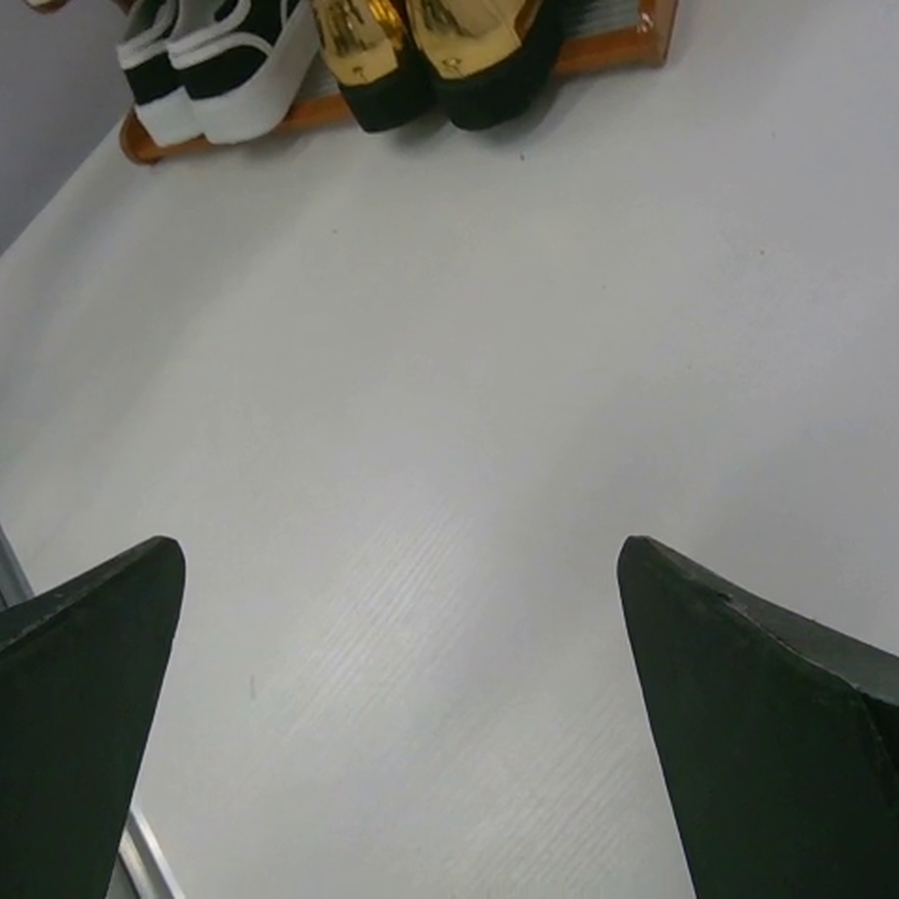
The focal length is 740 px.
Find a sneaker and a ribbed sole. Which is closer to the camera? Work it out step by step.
Sneaker: at (240, 55), depth ≈ 54.4 cm
Ribbed sole: at (489, 98), depth ≈ 45.4 cm
Comparison: 45.4 < 54.4
Closer to the camera: ribbed sole
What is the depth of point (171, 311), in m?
0.59
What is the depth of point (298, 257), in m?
0.55
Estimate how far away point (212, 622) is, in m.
0.44
